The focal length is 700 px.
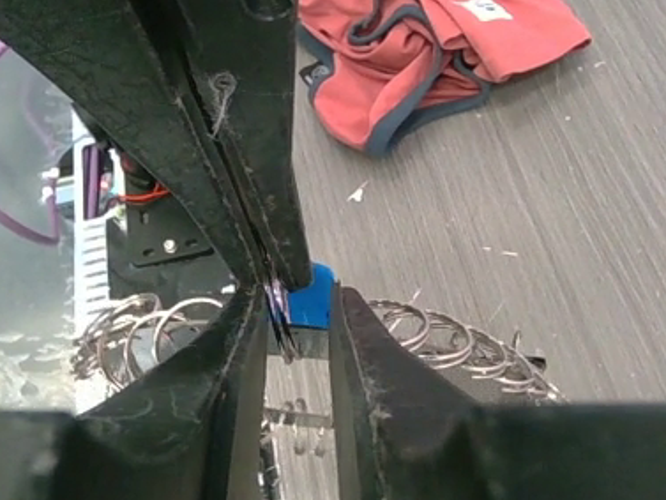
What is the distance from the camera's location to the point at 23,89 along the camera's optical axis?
2.132ft

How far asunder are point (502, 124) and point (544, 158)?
46 millimetres

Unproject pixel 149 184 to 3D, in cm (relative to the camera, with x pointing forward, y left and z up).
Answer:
(56.8, 15.2, 5.4)

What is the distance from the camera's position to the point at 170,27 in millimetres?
97

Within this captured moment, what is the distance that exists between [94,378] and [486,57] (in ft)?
1.283

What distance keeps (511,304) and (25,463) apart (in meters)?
0.502

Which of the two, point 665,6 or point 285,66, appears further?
point 665,6

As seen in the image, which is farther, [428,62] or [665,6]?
[665,6]

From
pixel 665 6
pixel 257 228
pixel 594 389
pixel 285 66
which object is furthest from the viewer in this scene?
pixel 665 6

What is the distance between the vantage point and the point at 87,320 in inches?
21.04

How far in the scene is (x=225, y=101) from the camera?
0.109m

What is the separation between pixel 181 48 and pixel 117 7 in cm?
1.5

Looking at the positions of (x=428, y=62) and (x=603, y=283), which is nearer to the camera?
(x=603, y=283)

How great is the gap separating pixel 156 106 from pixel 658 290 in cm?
48.2

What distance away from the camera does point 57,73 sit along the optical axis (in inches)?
3.74

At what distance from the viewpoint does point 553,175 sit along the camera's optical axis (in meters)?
0.558

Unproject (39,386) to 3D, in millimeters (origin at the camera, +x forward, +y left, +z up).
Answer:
(514, 219, -101)

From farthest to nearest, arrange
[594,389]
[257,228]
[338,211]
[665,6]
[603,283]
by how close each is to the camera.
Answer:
[665,6] → [338,211] → [603,283] → [594,389] → [257,228]

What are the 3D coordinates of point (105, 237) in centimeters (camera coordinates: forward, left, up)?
(56.6, 18.8, 1.0)

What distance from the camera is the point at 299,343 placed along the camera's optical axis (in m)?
0.155

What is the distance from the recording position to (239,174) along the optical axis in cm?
12.4

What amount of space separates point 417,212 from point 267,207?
430 millimetres

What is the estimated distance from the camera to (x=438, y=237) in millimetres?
542
